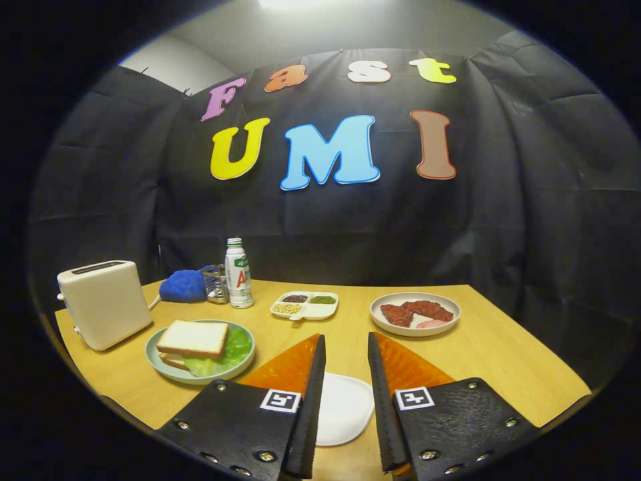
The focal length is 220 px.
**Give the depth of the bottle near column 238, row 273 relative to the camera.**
About 53.6 centimeters

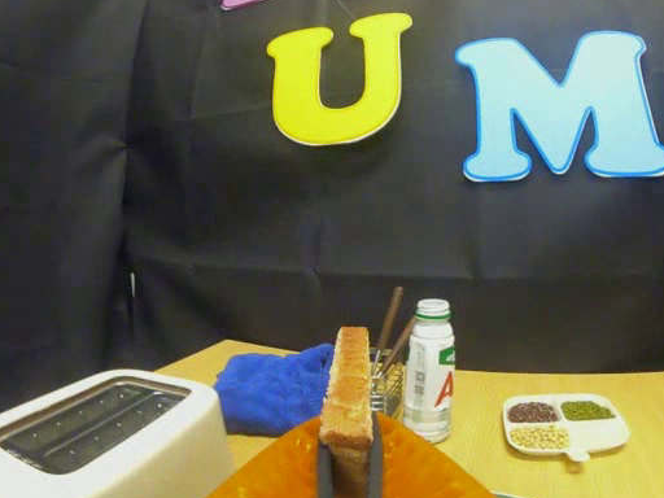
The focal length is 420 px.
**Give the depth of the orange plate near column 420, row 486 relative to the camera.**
About 8.9 centimeters

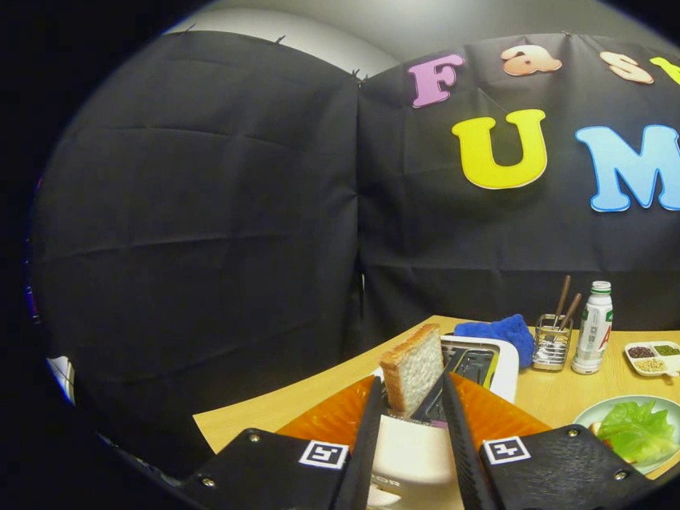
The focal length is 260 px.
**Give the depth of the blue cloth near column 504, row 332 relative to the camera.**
About 45.2 centimeters

